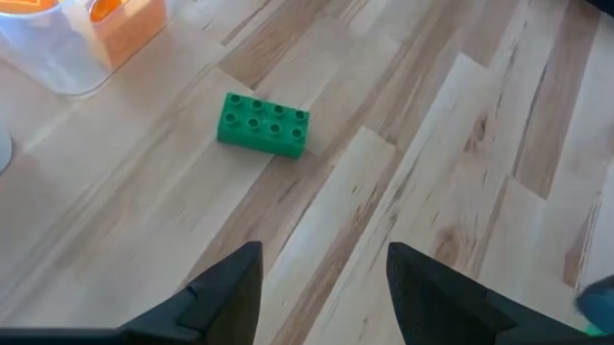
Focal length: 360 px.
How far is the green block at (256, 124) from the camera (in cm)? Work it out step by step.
Actual size: about 6.3 cm
Edge pixels: (220, 116), (306, 135)
Apparent size = sqrt((306 - 220)^2 + (135 - 116)^2) = 88 px
Distance = focal length * actual size / apparent size = 360 * 6.3 / 88 = 25.8 cm
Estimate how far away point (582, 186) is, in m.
0.335
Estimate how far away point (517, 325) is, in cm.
6.1
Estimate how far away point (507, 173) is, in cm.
32.2
